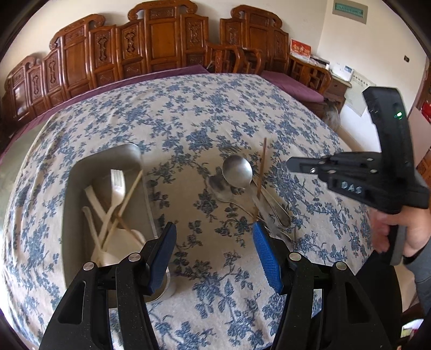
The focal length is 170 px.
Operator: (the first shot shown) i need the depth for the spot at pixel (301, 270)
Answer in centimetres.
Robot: 6.4 cm
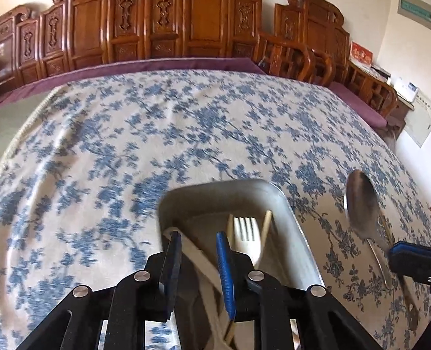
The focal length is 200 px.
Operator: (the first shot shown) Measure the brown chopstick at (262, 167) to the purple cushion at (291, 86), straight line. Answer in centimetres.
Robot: 99.3 cm
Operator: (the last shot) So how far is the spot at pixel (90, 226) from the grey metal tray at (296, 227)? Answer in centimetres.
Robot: 21.7 cm
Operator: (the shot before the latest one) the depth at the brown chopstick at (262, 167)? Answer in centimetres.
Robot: 28.2 cm
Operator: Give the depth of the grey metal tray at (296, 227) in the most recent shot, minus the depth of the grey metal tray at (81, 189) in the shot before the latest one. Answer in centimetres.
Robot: -2.6 cm
